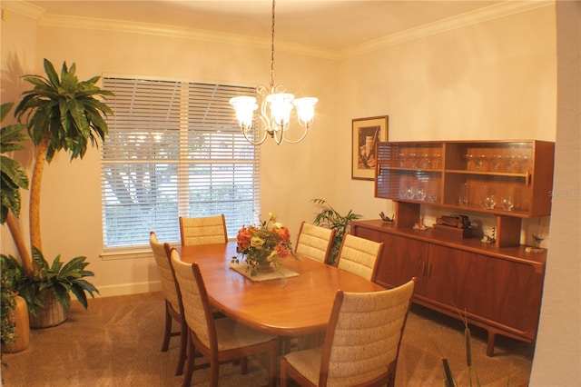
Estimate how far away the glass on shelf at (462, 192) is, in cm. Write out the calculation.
Opposite edges: (463, 182), (463, 205)
Physical size ≈ 20.5 cm
Size in pixels = 205 - 182 = 23 px
Focal length ≈ 440 px
Distance from the camera = focal length · physical size / size in pixels = 440 · 20.5 / 23 = 392.2 cm
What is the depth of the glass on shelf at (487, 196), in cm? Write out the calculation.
Opposite edges: (487, 185), (487, 209)
Physical size ≈ 20.5 cm
Size in pixels = 209 - 185 = 24 px
Distance from the camera = focal length · physical size / size in pixels = 440 · 20.5 / 24 = 375.8 cm
